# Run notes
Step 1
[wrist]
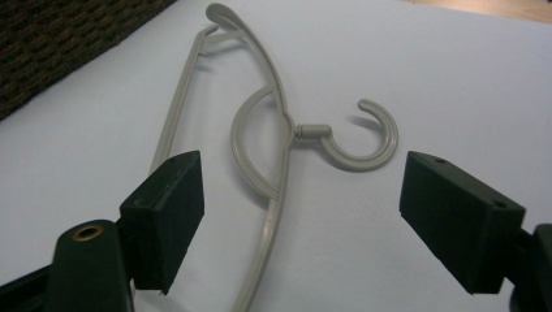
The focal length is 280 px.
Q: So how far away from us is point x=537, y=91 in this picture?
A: 0.260 m
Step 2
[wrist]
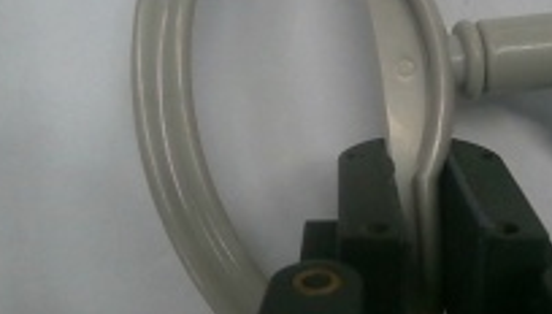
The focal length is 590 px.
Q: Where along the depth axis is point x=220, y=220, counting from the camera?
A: 0.095 m
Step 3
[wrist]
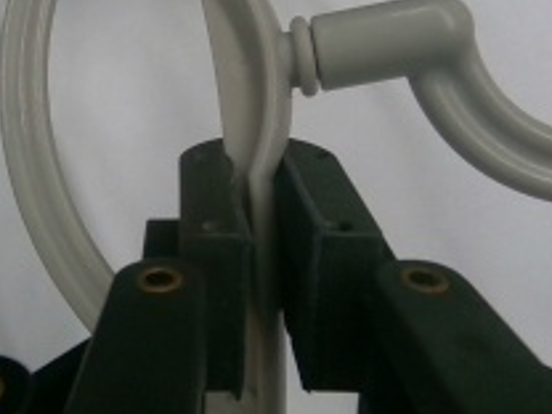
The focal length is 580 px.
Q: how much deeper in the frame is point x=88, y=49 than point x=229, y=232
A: 0.181 m
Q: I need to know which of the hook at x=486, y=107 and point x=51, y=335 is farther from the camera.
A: point x=51, y=335
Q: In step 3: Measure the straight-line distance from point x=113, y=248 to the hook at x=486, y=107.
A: 0.169 m
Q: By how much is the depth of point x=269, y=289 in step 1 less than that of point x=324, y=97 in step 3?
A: 0.089 m
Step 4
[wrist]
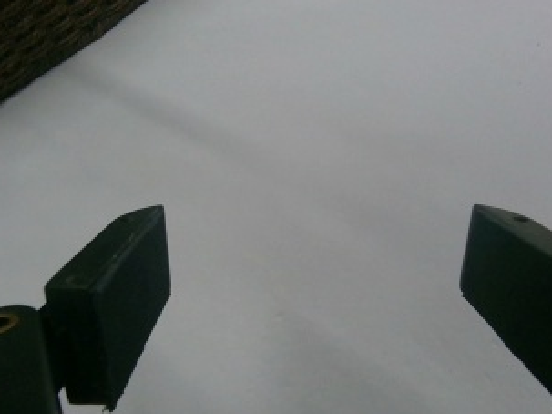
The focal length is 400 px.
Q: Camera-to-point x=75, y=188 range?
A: 0.256 m
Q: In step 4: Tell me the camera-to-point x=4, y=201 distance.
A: 0.261 m
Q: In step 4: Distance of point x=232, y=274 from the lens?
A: 0.205 m
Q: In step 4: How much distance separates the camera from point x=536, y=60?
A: 0.247 m
